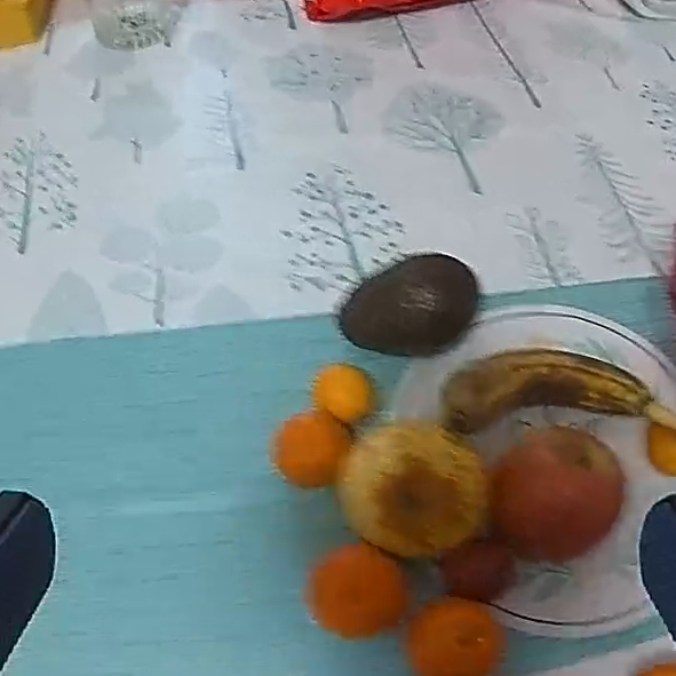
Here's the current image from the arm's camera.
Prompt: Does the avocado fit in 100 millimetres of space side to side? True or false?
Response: True.

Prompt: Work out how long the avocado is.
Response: 78 millimetres.

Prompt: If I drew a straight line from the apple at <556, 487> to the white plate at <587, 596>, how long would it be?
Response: 72 millimetres.

